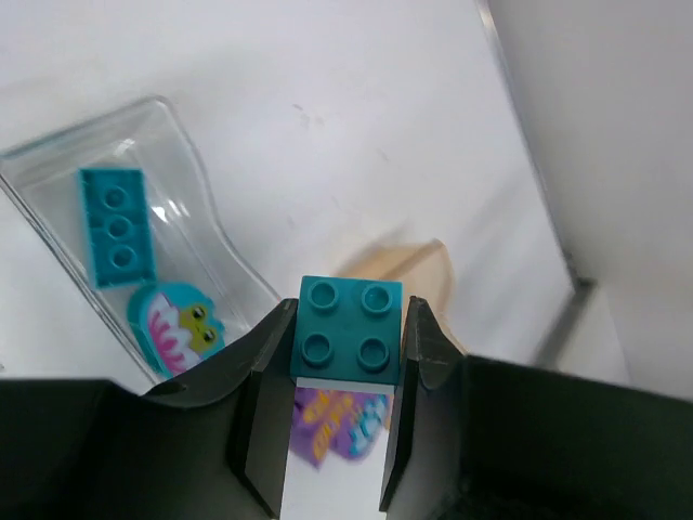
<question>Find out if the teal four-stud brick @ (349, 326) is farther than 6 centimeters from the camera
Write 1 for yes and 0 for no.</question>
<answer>1</answer>
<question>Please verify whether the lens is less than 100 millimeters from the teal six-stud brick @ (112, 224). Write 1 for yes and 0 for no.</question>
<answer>0</answer>
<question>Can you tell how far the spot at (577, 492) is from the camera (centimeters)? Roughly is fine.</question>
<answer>Somewhere near 4 centimeters.</answer>
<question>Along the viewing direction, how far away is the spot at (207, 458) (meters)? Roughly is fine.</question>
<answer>Approximately 0.06 meters.</answer>
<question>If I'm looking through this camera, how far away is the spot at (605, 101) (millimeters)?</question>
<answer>Roughly 512 millimeters from the viewpoint.</answer>
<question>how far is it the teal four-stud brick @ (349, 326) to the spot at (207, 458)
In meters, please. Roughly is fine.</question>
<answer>Estimated: 0.08 meters.</answer>
